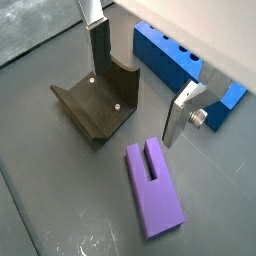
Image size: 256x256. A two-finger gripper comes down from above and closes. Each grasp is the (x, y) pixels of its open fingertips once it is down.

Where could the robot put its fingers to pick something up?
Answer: [[127, 194], [173, 176]]

